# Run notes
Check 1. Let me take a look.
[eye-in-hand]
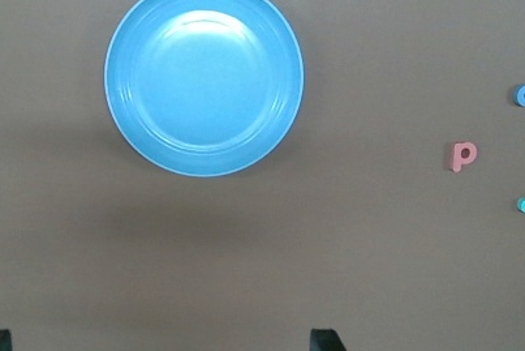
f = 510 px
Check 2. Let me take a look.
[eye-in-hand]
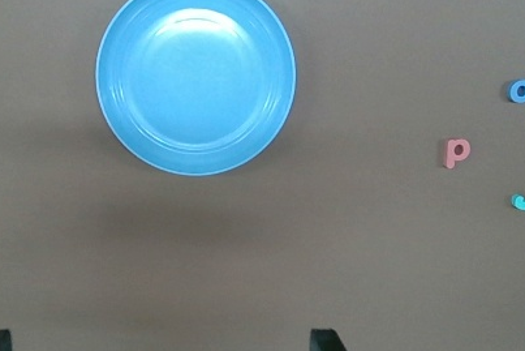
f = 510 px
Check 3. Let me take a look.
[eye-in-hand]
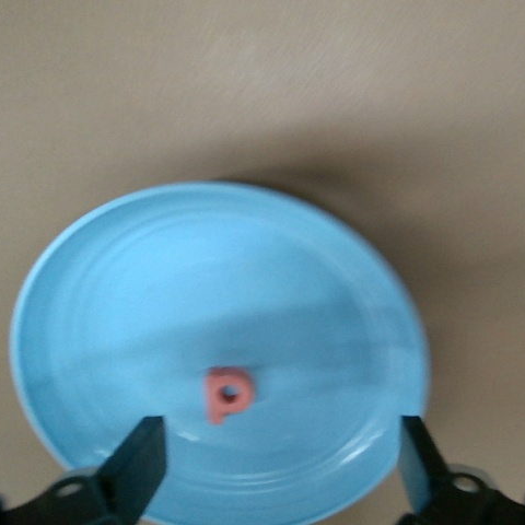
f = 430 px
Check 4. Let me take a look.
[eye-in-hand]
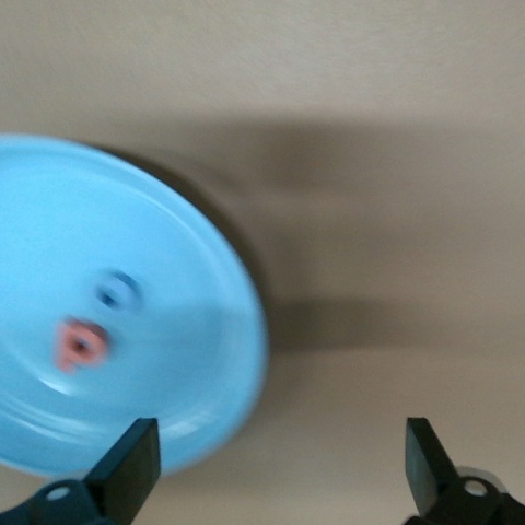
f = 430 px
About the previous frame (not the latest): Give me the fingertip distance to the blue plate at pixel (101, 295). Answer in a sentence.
The distance from the fingertips to the blue plate at pixel (101, 295) is 11.2 cm.
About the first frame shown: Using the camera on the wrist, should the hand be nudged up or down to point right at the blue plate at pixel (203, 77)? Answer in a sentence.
Judging by the wrist camera, the tool tip reaches alignment with the blue plate at pixel (203, 77) by moving up.
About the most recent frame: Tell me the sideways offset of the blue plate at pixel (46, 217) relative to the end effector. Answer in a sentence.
The lateral offset of the blue plate at pixel (46, 217) from the gripper fingertips is 12.3 cm left.
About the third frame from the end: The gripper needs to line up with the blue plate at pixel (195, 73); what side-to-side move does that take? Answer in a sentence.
The TCP must translate sideways to align with the blue plate at pixel (195, 73), by 1.1 cm right.
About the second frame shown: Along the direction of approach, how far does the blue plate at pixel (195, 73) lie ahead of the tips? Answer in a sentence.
The forward distance from the fingertips along the tool axis to the blue plate at pixel (195, 73) is 36.3 cm.
